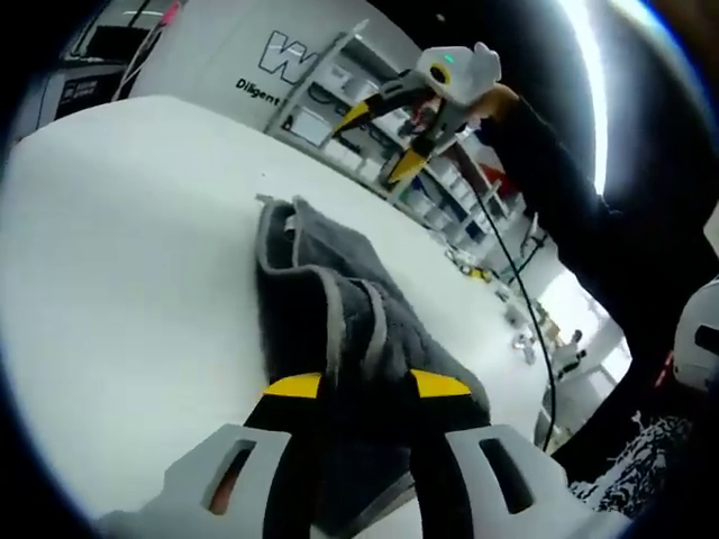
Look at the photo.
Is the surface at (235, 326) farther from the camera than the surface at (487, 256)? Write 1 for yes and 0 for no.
0

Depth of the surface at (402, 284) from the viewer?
about 39 cm

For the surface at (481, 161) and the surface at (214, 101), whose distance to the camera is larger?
the surface at (481, 161)

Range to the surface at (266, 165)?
about 46 cm

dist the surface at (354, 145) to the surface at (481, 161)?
about 263 cm

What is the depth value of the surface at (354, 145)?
about 263 cm

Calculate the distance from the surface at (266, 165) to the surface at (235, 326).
about 44 cm

